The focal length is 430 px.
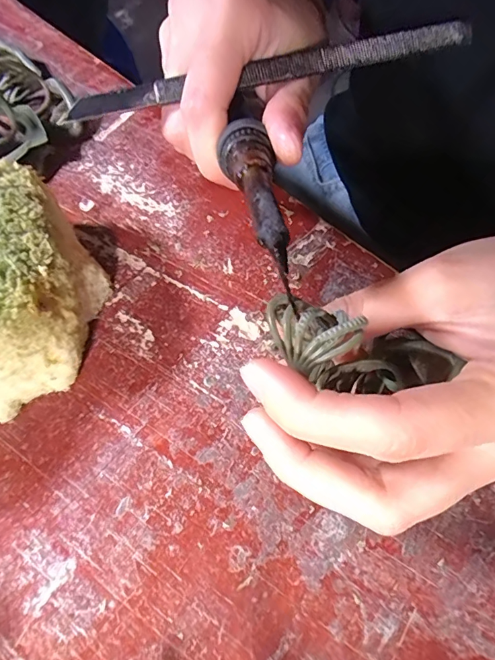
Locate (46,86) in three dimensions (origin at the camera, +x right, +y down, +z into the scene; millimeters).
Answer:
(-99, -120, 210)

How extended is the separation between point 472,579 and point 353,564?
41 mm

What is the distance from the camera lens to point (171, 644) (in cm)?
13.7

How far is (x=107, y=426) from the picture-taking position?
0.163m

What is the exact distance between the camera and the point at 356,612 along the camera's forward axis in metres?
0.143

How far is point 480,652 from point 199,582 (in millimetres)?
95

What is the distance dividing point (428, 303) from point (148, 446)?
4.35 inches

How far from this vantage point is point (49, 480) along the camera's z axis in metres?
0.155

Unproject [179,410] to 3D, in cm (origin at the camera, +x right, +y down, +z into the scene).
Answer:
(-2.7, 3.1, 16.7)

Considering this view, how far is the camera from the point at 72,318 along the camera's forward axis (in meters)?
0.158

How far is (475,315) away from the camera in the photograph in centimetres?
12.5

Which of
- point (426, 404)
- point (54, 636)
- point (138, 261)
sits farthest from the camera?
point (138, 261)

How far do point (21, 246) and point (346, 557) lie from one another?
0.155 m

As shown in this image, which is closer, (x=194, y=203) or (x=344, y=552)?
(x=344, y=552)

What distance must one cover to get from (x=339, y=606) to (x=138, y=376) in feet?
0.357

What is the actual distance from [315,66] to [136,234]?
0.103 meters

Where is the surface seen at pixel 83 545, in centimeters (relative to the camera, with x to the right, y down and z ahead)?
(-5.7, 7.4, 14.7)

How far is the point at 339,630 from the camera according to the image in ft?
0.461

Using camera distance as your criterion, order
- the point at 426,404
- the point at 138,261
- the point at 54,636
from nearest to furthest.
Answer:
the point at 426,404 < the point at 54,636 < the point at 138,261

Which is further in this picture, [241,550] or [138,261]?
[138,261]

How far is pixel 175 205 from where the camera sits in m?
0.204

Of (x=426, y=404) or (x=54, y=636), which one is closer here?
(x=426, y=404)

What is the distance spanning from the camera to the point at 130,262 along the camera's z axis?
0.628 ft
